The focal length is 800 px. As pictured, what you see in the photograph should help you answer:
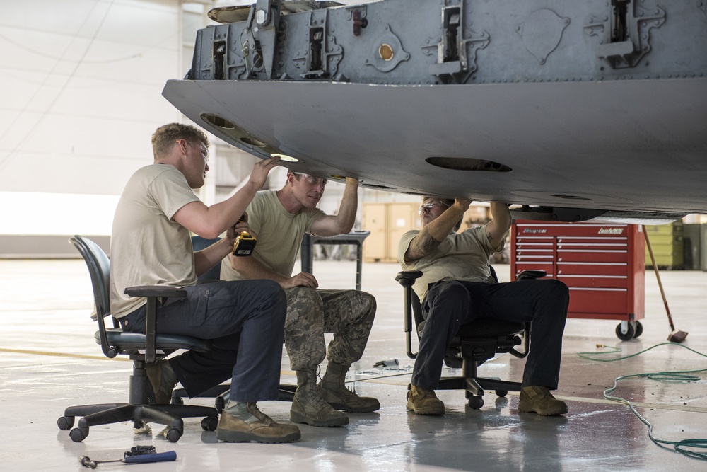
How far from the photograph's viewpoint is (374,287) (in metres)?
13.0

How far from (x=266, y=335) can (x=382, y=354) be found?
119 inches

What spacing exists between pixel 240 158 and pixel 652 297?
17.5m

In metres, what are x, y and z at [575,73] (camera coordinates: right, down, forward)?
(0.63, -0.46, 2.27)

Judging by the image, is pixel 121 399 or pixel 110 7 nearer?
pixel 121 399

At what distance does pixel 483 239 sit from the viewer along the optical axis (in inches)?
170

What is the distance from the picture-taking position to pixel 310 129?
9.88 ft

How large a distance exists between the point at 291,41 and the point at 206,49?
0.44m

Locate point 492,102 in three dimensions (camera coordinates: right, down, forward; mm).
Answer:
(423, -404, 2434)

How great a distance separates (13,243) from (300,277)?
2221 cm

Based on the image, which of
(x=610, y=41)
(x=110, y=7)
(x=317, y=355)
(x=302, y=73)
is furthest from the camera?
(x=110, y=7)

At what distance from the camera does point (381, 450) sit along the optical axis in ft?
9.76

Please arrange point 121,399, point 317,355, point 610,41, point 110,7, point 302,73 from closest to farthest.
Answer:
point 610,41 < point 302,73 < point 317,355 < point 121,399 < point 110,7

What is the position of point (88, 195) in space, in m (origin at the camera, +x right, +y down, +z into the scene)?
(-7.89, -1.20, 23.78)

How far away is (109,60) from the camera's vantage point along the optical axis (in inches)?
857

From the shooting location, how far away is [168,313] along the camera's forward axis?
2.99 meters

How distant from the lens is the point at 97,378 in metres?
4.68

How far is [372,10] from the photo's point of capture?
8.68 ft

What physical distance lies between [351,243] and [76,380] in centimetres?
258

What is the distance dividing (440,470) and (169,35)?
21.8 metres

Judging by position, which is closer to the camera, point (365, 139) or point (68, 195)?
point (365, 139)

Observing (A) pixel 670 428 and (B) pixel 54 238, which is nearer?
(A) pixel 670 428

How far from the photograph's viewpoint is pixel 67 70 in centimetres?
2139
